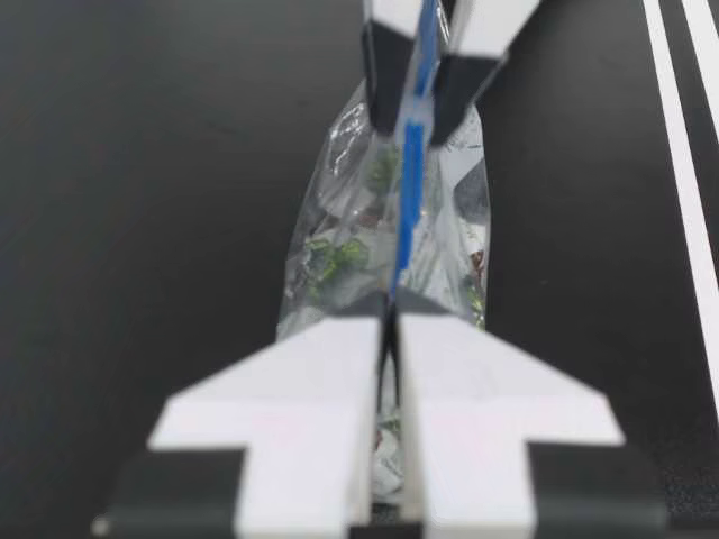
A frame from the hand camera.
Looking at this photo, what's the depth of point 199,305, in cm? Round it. 30 cm
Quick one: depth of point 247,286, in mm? 306 mm
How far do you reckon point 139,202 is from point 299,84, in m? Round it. 0.11 m
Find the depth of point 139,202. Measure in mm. 332 mm
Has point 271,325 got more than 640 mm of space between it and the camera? No
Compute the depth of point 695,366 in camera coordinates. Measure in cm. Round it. 30 cm
